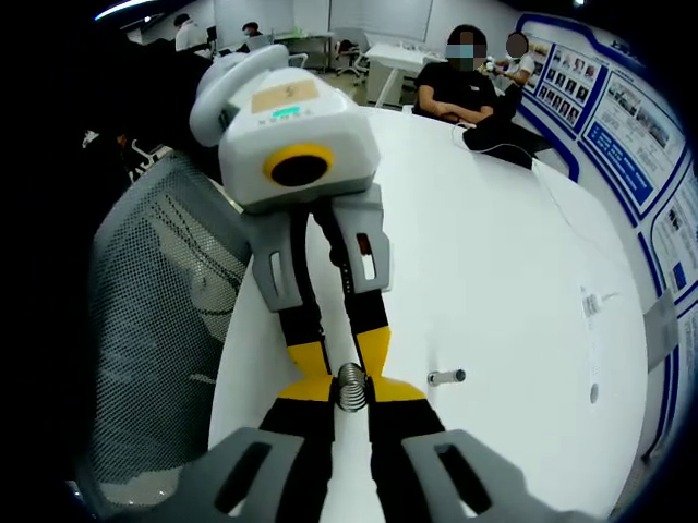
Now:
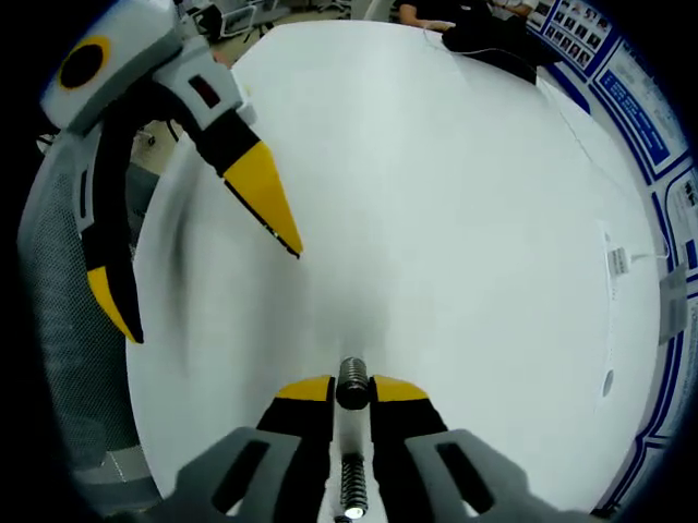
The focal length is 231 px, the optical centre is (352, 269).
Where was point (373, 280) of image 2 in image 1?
[439, 327]
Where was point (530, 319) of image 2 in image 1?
[526, 348]
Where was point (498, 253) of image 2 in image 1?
[505, 309]
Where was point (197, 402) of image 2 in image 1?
hidden
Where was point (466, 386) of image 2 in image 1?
[492, 388]
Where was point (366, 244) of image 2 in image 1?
[434, 306]
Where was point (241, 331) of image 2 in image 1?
[358, 359]
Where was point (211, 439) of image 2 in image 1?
hidden
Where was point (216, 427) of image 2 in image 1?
hidden
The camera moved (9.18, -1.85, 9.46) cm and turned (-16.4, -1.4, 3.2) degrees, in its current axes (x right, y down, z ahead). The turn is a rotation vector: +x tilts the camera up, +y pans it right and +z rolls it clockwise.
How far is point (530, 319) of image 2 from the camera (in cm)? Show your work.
Match in image 1: (526, 348)
Lens distortion: too large to triangulate
Depth by eye ≈ 14.9 cm
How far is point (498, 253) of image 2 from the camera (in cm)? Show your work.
Match in image 1: (505, 309)
Lens distortion: too large to triangulate
Depth by eye ≈ 16.0 cm
